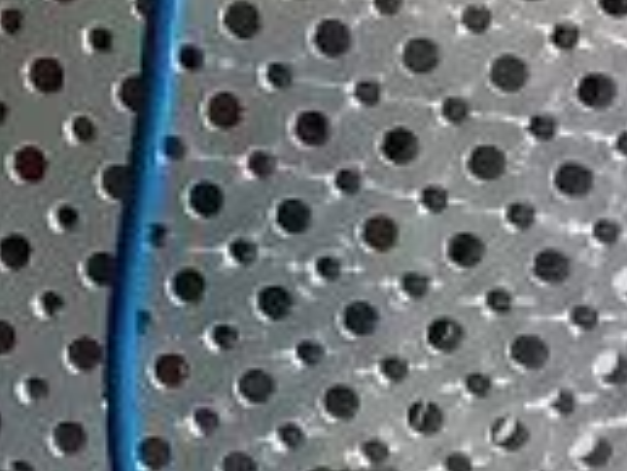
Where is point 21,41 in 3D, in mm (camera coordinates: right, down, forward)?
(-63, -42, 315)

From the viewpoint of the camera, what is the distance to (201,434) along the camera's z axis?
328 mm

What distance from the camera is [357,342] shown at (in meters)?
0.330

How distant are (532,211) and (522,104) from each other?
0.024 meters

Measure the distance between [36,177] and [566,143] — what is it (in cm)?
11.7

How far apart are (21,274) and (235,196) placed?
0.051m

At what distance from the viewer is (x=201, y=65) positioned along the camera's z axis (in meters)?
0.322

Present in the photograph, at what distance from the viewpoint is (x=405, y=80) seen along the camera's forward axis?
325 mm

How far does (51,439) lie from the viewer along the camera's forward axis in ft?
1.070

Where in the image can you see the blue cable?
[148,148]

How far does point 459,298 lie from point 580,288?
2.6cm

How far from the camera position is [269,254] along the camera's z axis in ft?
1.070

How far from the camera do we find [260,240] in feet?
1.068

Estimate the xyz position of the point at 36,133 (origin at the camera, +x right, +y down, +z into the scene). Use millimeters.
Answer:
(-61, -23, 318)

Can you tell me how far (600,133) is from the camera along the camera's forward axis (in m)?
0.329
